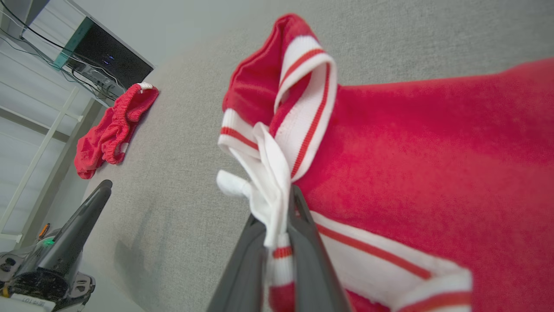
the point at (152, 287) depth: 0.224 m.
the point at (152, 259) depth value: 0.239 m.
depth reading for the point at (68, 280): 0.185 m.
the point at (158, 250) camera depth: 0.238 m.
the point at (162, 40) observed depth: 0.803 m.
